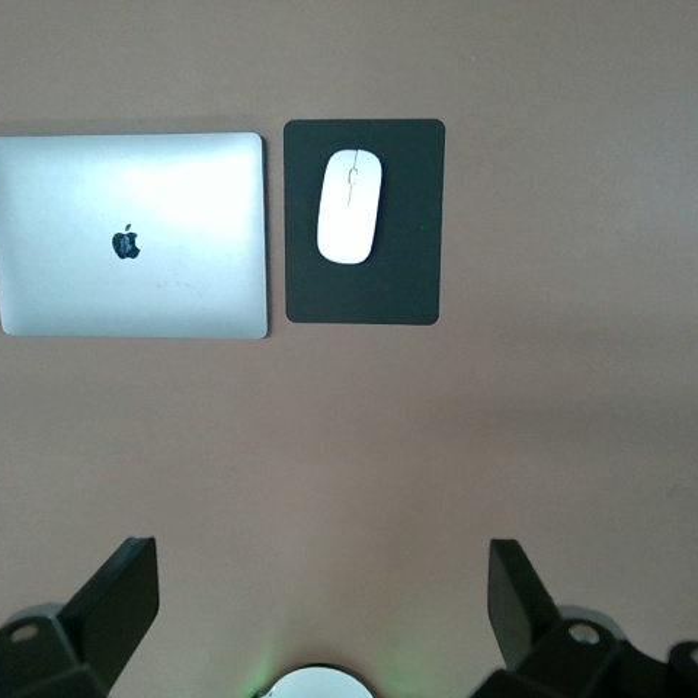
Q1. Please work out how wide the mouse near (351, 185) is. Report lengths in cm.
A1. 5.9 centimetres.

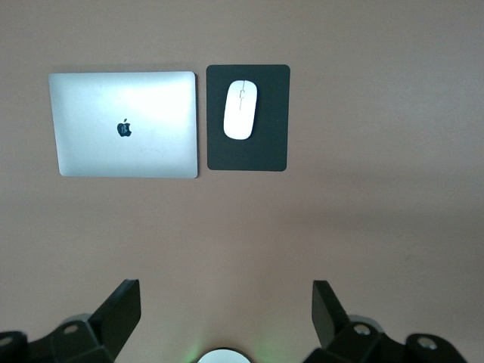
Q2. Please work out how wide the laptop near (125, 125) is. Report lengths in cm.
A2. 21.0 centimetres.

